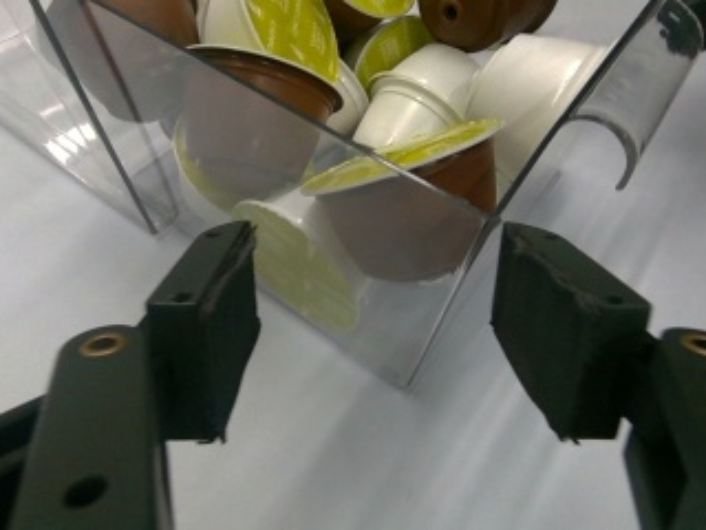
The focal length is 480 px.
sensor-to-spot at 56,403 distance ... 0.061 meters
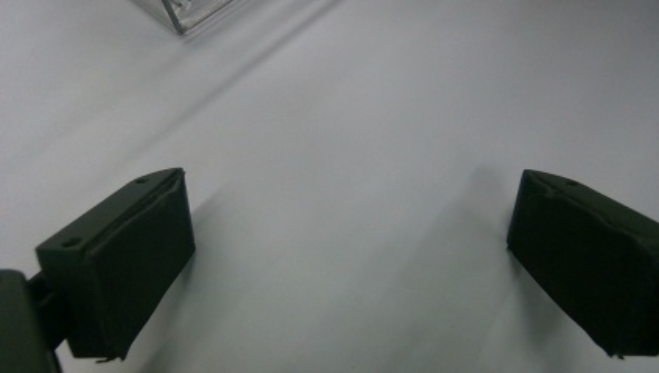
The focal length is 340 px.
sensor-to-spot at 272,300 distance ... 0.092 meters
